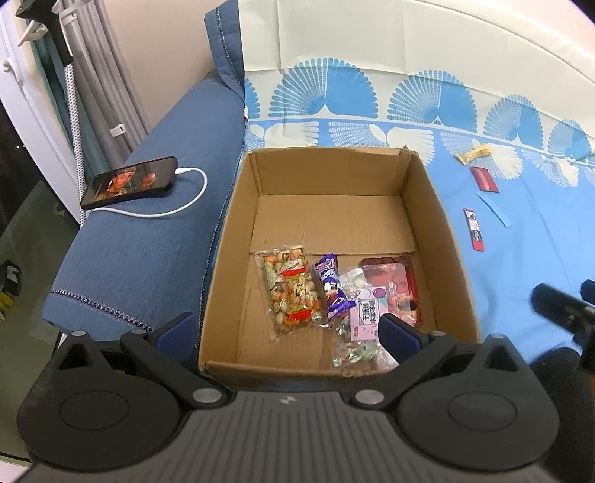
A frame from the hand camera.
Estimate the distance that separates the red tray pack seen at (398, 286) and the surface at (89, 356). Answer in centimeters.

The red tray pack seen at (398, 286) and the surface at (89, 356) are 35.0 centimeters apart.

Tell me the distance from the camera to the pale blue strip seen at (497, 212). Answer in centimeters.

The camera sees the pale blue strip seen at (497, 212) at a depth of 47.2 centimeters.

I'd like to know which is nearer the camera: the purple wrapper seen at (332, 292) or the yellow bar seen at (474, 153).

Of the purple wrapper seen at (332, 292) and the yellow bar seen at (474, 153), the camera is closer to the purple wrapper.

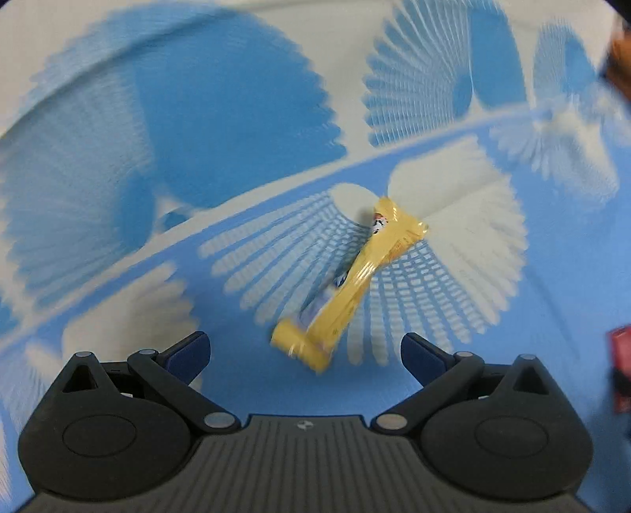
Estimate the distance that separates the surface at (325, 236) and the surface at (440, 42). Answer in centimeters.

The surface at (325, 236) and the surface at (440, 42) are 22.6 centimeters apart.

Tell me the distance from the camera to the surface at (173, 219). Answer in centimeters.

The camera sees the surface at (173, 219) at a depth of 20.0 centimeters.

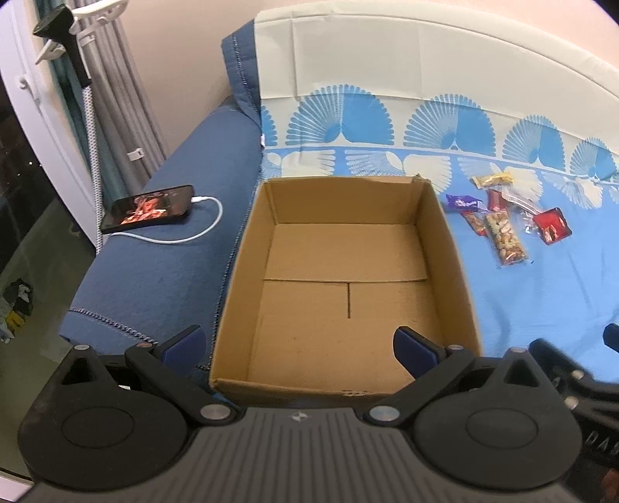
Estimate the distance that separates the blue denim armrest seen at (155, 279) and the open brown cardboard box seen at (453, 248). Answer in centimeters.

The blue denim armrest seen at (155, 279) and the open brown cardboard box seen at (453, 248) are 39.3 centimeters apart.

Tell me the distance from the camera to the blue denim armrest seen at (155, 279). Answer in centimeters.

The camera sees the blue denim armrest seen at (155, 279) at a depth of 34.1 centimeters.

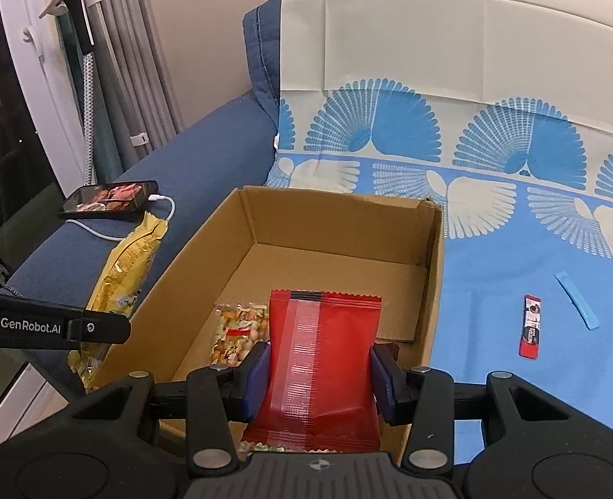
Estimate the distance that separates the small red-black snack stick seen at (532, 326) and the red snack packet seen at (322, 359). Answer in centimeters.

The small red-black snack stick seen at (532, 326) and the red snack packet seen at (322, 359) are 39.9 centimeters apart.

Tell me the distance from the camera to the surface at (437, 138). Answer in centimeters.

The camera sees the surface at (437, 138) at a depth of 64.1 centimeters.

